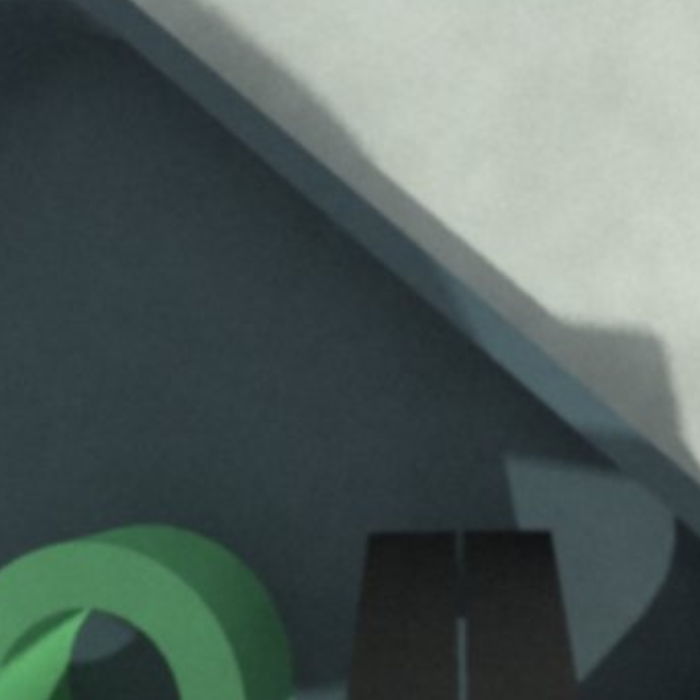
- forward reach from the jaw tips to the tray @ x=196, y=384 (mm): 30
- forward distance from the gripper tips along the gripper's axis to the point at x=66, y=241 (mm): 47
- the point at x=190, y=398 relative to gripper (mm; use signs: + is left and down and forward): (47, -16, 29)
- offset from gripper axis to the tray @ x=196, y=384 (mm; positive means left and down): (46, -18)
